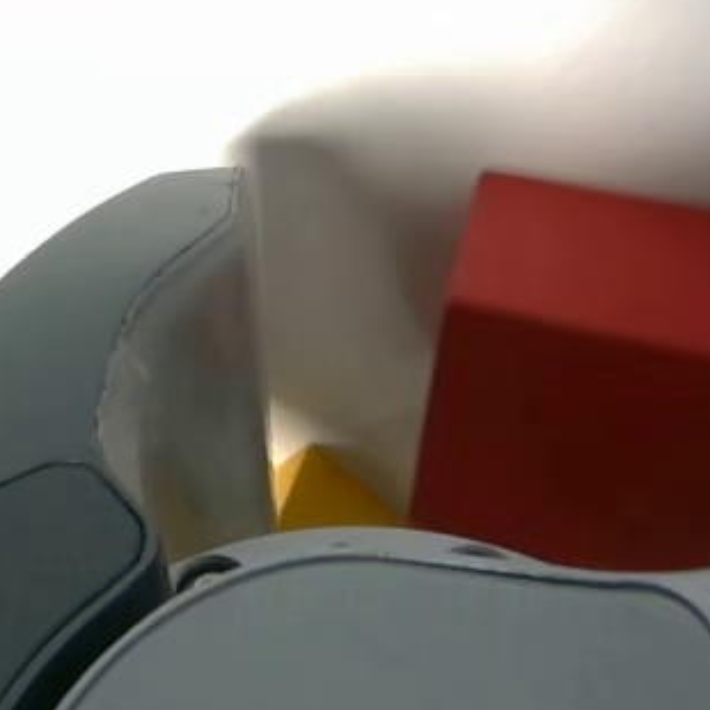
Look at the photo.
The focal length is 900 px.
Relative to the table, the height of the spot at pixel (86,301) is 6.3 centimetres.
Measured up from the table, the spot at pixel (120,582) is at 9.2 centimetres.
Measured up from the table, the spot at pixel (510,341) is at 3.8 centimetres.
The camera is 13.0 centimetres above the table.
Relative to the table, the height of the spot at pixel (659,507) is 3.9 centimetres.
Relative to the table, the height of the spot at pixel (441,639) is 9.3 centimetres.
